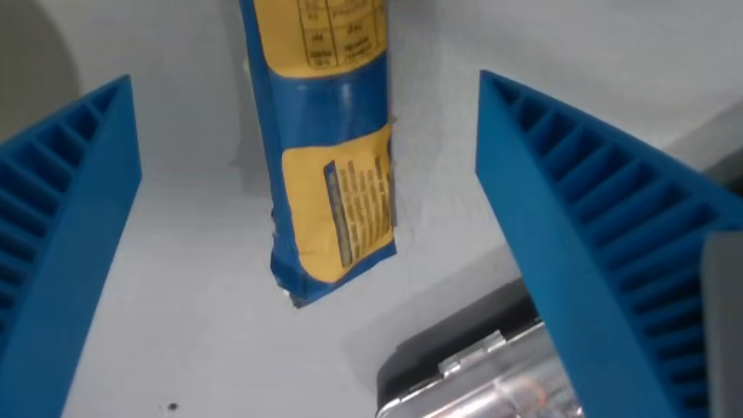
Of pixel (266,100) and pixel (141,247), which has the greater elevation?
pixel (266,100)
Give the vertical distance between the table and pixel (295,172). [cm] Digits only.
2.8
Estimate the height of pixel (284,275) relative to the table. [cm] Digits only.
2.5
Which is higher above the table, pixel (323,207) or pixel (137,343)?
pixel (323,207)
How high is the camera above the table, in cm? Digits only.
23.1
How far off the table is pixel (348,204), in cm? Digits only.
2.7
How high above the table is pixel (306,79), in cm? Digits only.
2.9
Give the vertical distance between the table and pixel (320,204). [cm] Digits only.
2.9
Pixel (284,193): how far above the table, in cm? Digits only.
2.6
